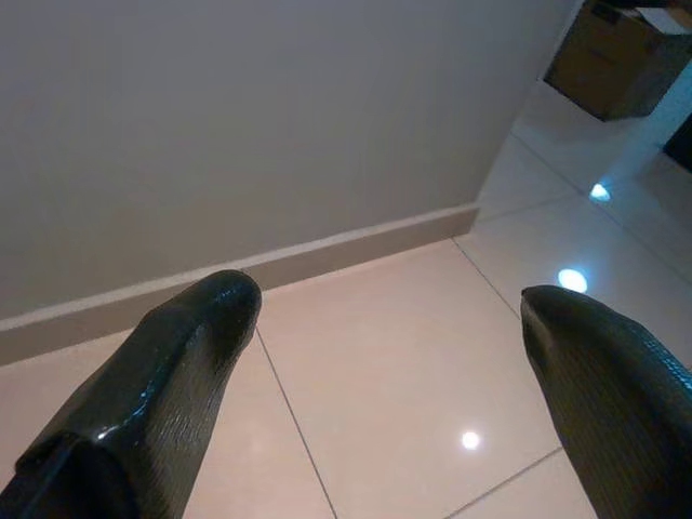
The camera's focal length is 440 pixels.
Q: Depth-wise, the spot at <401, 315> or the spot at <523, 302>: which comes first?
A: The spot at <523, 302>.
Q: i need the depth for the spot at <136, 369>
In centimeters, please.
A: ~6.3 cm.
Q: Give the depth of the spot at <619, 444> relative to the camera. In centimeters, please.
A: ~6.4 cm.
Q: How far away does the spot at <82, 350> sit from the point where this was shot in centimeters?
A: ~78.5 cm.
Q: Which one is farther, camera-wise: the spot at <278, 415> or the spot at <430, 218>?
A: The spot at <430, 218>.
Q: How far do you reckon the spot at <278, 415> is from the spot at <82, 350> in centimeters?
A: ~37.5 cm.
